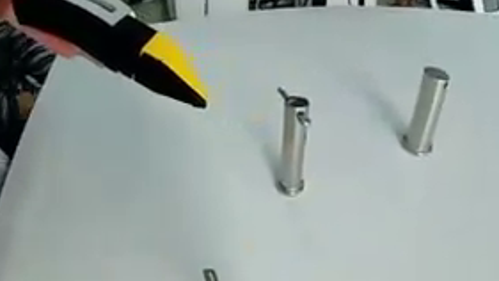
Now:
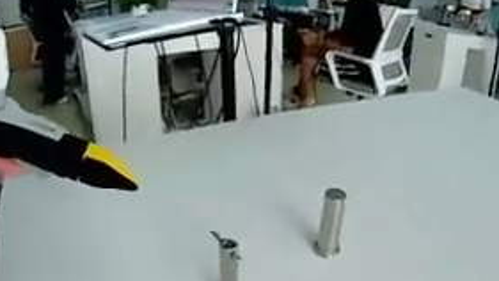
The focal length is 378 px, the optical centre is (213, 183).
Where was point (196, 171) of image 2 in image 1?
[274, 47]
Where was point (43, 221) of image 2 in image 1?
[93, 87]
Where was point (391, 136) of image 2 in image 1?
[493, 49]
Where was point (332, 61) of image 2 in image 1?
out of view
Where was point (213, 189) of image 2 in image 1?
[291, 65]
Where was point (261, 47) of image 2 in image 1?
out of view
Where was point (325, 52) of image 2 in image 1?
out of view
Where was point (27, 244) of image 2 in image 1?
[70, 109]
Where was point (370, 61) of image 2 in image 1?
out of view
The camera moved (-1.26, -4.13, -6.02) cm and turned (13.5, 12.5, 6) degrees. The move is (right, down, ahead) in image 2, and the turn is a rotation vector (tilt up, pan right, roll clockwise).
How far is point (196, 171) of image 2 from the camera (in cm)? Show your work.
In image 1: (274, 47)
Lens distortion: too large to triangulate
Estimated depth ≈ 50.3 cm
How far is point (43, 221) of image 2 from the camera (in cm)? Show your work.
In image 1: (93, 87)
Lens distortion: too large to triangulate
Estimated depth ≈ 41.1 cm
